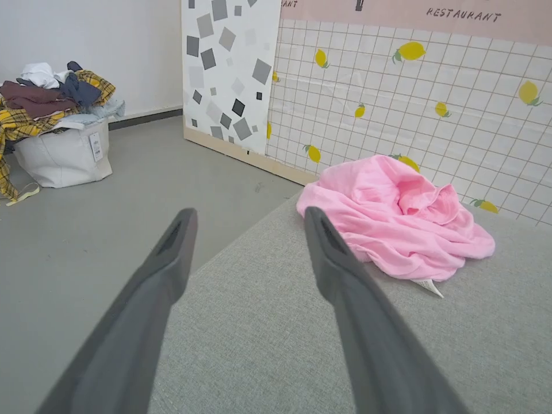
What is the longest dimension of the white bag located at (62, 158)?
about 0.351m

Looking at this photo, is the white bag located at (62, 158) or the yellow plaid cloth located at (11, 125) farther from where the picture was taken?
the white bag

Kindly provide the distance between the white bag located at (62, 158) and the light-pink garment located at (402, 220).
about 1.203m

